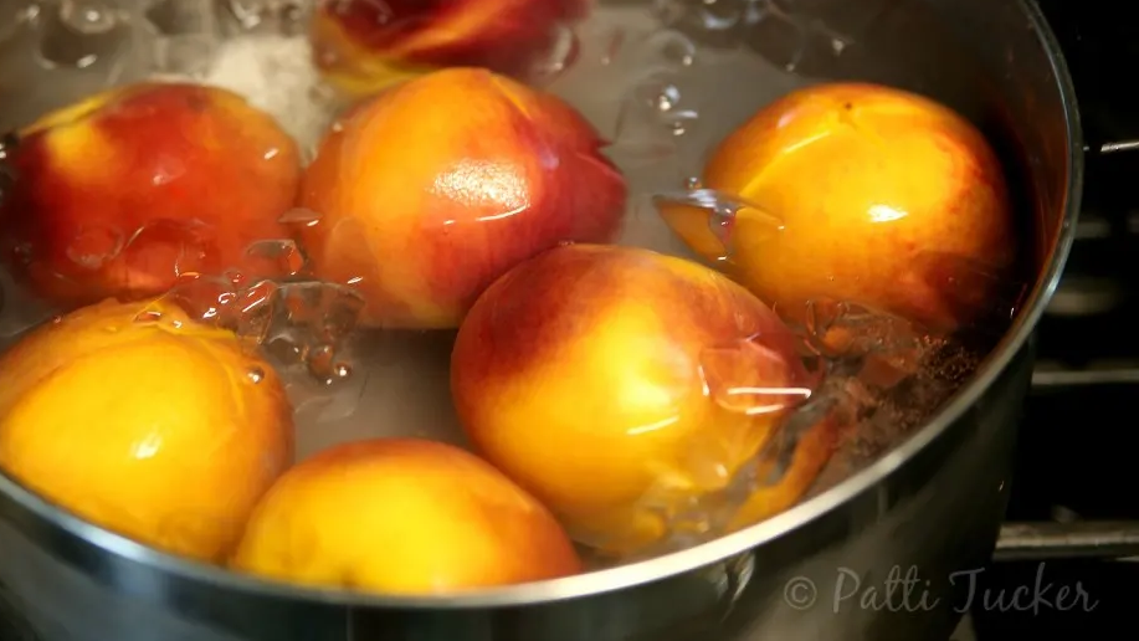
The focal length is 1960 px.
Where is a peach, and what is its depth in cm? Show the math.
Position in the image: (629, 389)
Opposite edges: (456, 340), (827, 447)
Apparent size = √((827 - 456)² + (447 - 340)²) = 386 px
Actual size ≈ 7.3 cm
Depth = focal length × actual size / apparent size = 1960 × 7.3 / 386 = 37.1 cm
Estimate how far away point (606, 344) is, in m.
0.37
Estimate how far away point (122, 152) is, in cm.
42.1
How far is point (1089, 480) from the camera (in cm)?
44.7
